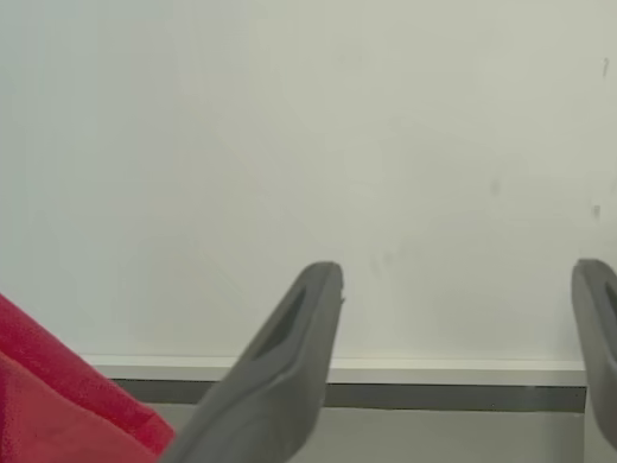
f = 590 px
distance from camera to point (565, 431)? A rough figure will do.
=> 55 cm or so.
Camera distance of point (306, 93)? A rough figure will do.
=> Around 49 cm.
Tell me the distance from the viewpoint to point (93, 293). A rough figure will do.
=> Point (93, 293) sits about 68 cm away.
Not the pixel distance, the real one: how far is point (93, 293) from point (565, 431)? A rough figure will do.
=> ~51 cm
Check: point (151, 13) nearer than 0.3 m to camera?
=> No.
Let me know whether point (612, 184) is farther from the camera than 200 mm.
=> Yes.
